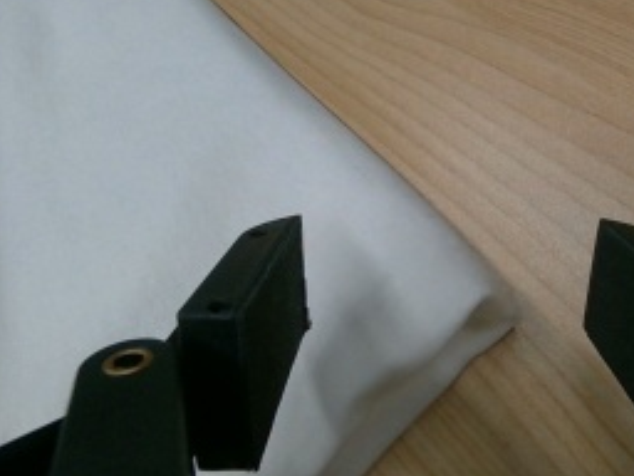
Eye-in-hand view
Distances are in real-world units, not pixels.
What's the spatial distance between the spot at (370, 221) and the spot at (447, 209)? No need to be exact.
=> 3 centimetres
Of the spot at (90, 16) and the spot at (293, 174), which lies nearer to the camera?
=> the spot at (293, 174)
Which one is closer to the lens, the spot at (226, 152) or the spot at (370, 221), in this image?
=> the spot at (370, 221)
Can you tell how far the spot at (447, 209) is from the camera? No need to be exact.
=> 14 centimetres
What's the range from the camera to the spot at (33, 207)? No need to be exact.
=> 16 centimetres
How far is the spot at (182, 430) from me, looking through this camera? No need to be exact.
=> 6 centimetres
